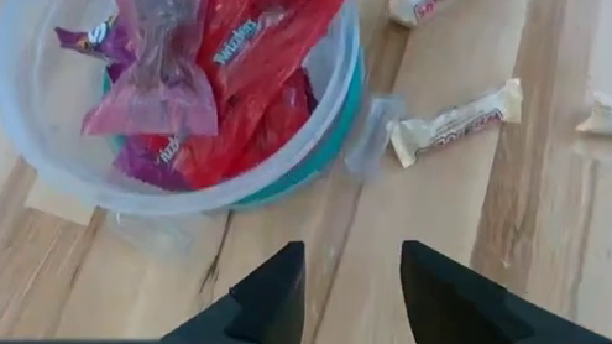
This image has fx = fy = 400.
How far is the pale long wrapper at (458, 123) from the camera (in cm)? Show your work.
Actual size ≈ 8.9 cm
Opposite edges: (393, 147), (522, 100)
Size in pixels = √((522 - 393)² + (147 - 100)²) = 137 px
Distance = focal length · actual size / size in pixels = 400 · 8.9 / 137 = 26.0 cm
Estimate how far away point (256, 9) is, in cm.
18.7
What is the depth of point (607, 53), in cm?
27.3
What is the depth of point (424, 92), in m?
0.266
